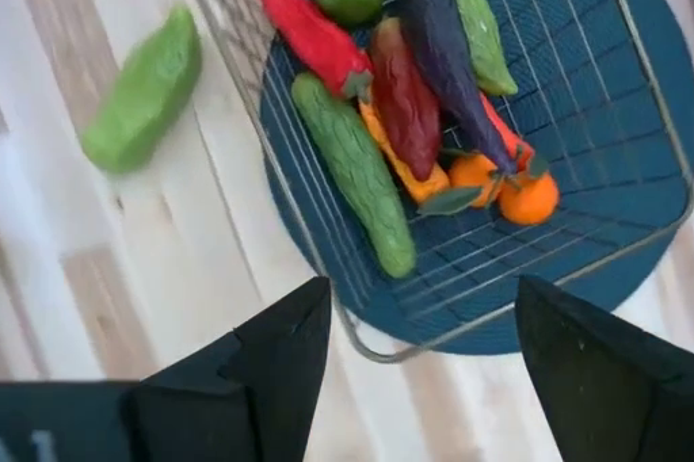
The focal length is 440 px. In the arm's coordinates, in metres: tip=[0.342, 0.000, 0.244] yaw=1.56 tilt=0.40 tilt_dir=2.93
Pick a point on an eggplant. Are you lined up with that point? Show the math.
Eggplant: pixel (445, 56)
Going straight down, the gripper lands at: (374, 254)
Error right in the image: about 0.045 m
Error up in the image: about 0.136 m
Image right, in the arm's axes = (cos(yaw), sin(yaw)) = (cos(1.56), sin(1.56)) = (0.011, 1.000)
Image up, in the arm's axes = (-sin(yaw), cos(yaw)) = (-1.000, 0.011)
Move = error right * image right + error up * image up = 0.045 * (0.011, 1.000) + 0.136 * (-1.000, 0.011) = (-0.136, 0.046) m
New position = tip + move = (0.342, 0.000) + (-0.136, 0.046) = (0.206, 0.046) m
Distance to move = sqrt((-0.136)^2 + 0.046^2) = 0.144 m
Lined up (within 0.02 m)? 0.144 >= 0.02, so no
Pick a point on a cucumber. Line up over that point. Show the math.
Cucumber: pixel (351, 170)
Going straight down, the gripper lands at: (374, 254)
Error right in the image: about -0.018 m
Error up in the image: about 0.063 m
Image right, in the arm's axes = (cos(yaw), sin(yaw)) = (cos(1.56), sin(1.56)) = (0.011, 1.000)
Image up, in the arm's axes = (-sin(yaw), cos(yaw)) = (-1.000, 0.011)
Move = error right * image right + error up * image up = -0.018 * (0.011, 1.000) + 0.063 * (-1.000, 0.011) = (-0.063, -0.017) m
New position = tip + move = (0.342, 0.000) + (-0.063, -0.017) = (0.279, -0.017) m
Distance to move = sqrt((-0.063)^2 + (-0.017)^2) = 0.065 m
Lined up to begin with (within 0.02 m)? 0.065 >= 0.02, so no
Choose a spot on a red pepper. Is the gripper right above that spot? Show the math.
Red pepper: pixel (311, 35)
Going straight down, the gripper lands at: (374, 254)
Error right in the image: about -0.047 m
Error up in the image: about 0.157 m
Image right, in the arm's axes = (cos(yaw), sin(yaw)) = (cos(1.56), sin(1.56)) = (0.011, 1.000)
Image up, in the arm's axes = (-sin(yaw), cos(yaw)) = (-1.000, 0.011)
Move = error right * image right + error up * image up = -0.047 * (0.011, 1.000) + 0.157 * (-1.000, 0.011) = (-0.158, -0.045) m
New position = tip + move = (0.342, 0.000) + (-0.158, -0.045) = (0.184, -0.045) m
Distance to move = sqrt((-0.158)^2 + (-0.045)^2) = 0.164 m
Lined up (within 0.02 m)? 0.164 >= 0.02, so no
